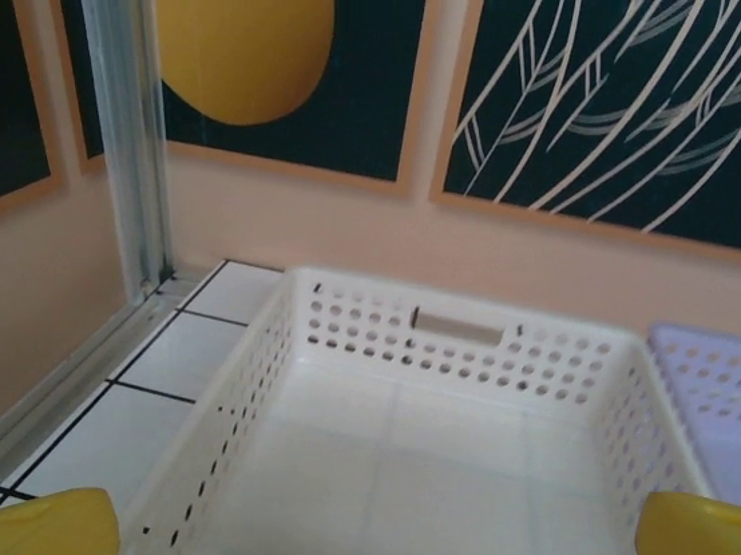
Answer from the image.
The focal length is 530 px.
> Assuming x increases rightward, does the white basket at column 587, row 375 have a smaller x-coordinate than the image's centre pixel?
no
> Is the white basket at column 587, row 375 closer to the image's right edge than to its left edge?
yes
